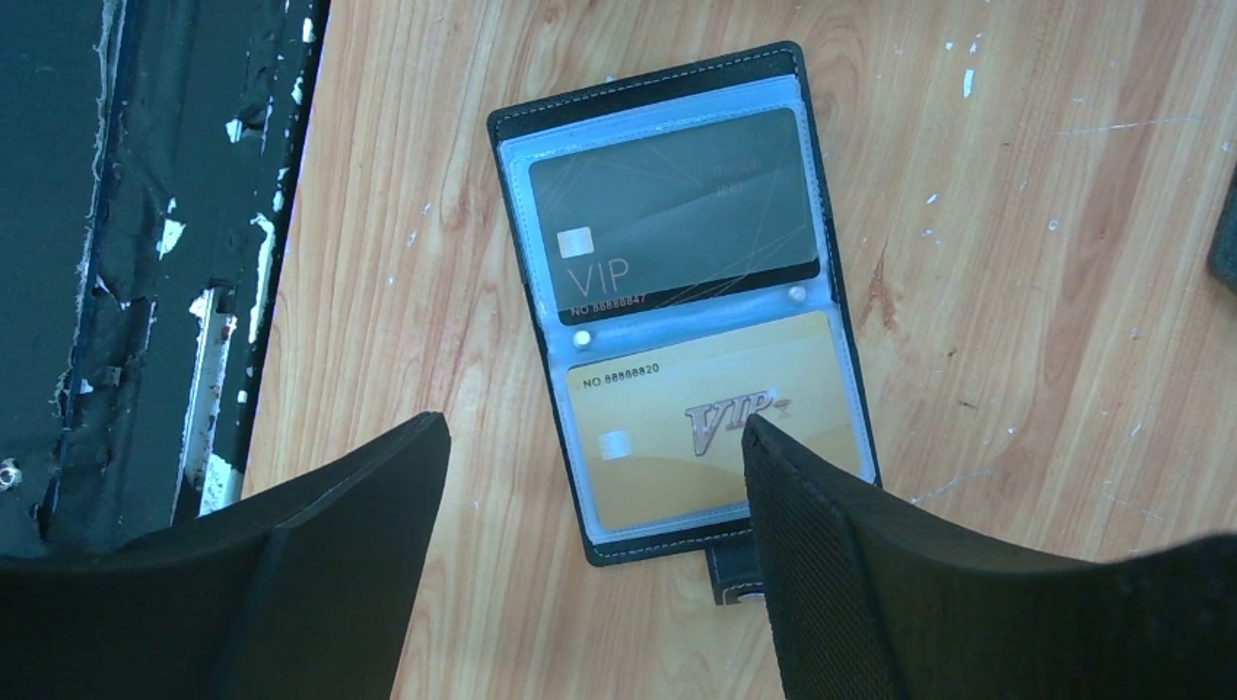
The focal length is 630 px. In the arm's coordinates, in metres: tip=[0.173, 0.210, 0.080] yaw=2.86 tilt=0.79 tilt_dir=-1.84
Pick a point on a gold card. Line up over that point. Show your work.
Gold card: pixel (667, 400)
Going straight down, the gripper lands at: (597, 394)
Error right in the picture ≈ 0.022 m
Error up in the picture ≈ -0.002 m
Picture right, in the arm's axes = (cos(yaw), sin(yaw)) = (cos(2.86), sin(2.86)) = (-0.961, 0.278)
Picture up, in the arm's axes = (-sin(yaw), cos(yaw)) = (-0.278, -0.961)
Move = error right × picture right + error up × picture up = 0.022 × (-0.961, 0.278) + (-0.002) × (-0.278, -0.961) = (-0.021, 0.008) m
Goal = tip + move = (0.173, 0.210) + (-0.021, 0.008) = (0.152, 0.218) m
Length of the move = √((-0.021)² + 0.008²) = 0.022 m
Lined up before the move (within 0.02 m)? 0.022 ≥ 0.02, so no
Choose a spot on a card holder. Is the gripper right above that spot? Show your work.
Card holder: pixel (662, 174)
Going straight down, the gripper lands at: (597, 394)
Error right in the picture ≈ 0.021 m
Error up in the picture ≈ 0.069 m
Picture right, in the arm's axes = (cos(yaw), sin(yaw)) = (cos(2.86), sin(2.86)) = (-0.961, 0.278)
Picture up, in the arm's axes = (-sin(yaw), cos(yaw)) = (-0.278, -0.961)
Move = error right × picture right + error up × picture up = 0.021 × (-0.961, 0.278) + 0.069 × (-0.278, -0.961) = (-0.039, -0.060) m
Goal = tip + move = (0.173, 0.210) + (-0.039, -0.060) = (0.134, 0.150) m
Length of the move = √((-0.039)² + (-0.060)²) = 0.072 m
Lined up (within 0.02 m)? 0.072 ≥ 0.02, so no
